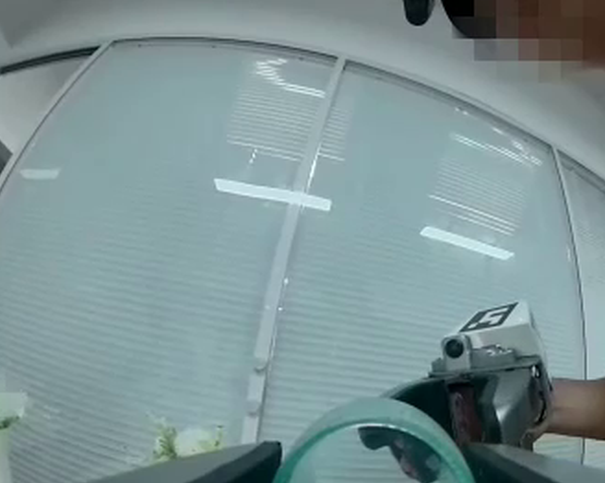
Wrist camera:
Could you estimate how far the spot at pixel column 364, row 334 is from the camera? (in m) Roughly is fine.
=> 0.64 m
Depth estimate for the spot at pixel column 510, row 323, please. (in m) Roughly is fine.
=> 0.19 m
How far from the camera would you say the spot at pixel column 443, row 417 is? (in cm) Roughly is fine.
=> 18 cm
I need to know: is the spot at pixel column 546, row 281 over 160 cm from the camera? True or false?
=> false
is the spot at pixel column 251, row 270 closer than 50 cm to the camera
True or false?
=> false
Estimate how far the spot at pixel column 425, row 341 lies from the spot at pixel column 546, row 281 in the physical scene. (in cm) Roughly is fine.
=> 56 cm
